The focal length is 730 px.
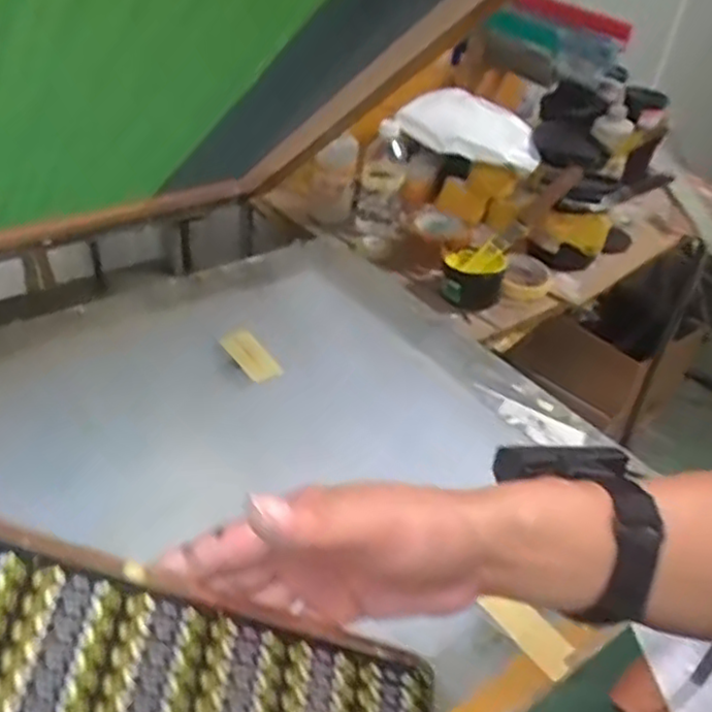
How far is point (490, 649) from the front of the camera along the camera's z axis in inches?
23.45

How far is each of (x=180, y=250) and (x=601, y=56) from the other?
0.817m

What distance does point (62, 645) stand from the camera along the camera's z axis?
29.7 cm

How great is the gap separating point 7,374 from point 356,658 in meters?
0.662

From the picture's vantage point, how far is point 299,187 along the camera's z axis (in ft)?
3.981

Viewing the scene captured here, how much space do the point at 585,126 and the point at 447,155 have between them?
0.323m

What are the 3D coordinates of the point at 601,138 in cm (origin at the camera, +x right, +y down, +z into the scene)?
(45.6, -40.4, 136.7)

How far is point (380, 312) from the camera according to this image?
3.197 ft

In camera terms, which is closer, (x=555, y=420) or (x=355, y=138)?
(x=555, y=420)

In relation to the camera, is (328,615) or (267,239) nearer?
(328,615)

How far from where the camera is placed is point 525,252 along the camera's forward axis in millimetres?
1143

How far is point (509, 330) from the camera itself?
3.560ft

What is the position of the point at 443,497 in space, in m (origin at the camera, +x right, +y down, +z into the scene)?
(0.038, 0.062, 0.322)

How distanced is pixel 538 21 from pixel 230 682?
133.9 centimetres

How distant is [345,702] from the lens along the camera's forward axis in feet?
1.157

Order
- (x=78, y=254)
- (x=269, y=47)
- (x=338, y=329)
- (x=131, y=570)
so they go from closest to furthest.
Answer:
(x=131, y=570)
(x=269, y=47)
(x=338, y=329)
(x=78, y=254)

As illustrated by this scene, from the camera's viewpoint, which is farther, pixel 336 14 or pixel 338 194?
pixel 338 194

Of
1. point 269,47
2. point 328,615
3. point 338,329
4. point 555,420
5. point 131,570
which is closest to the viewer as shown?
point 131,570

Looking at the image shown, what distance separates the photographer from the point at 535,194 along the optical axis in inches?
46.29

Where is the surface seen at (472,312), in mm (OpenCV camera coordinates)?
(169, -64, 1069)

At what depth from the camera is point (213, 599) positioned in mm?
341

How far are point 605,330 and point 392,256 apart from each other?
4.404ft

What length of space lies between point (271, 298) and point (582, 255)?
1.648ft
